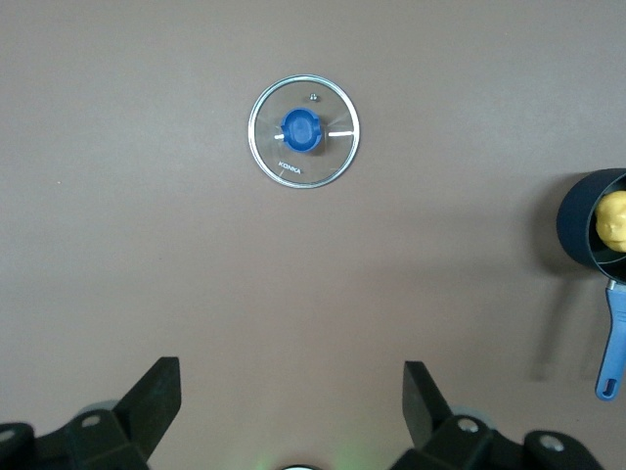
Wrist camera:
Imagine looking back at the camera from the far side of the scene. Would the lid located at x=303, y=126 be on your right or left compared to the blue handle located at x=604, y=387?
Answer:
right
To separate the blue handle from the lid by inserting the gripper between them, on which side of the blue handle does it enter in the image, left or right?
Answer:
left
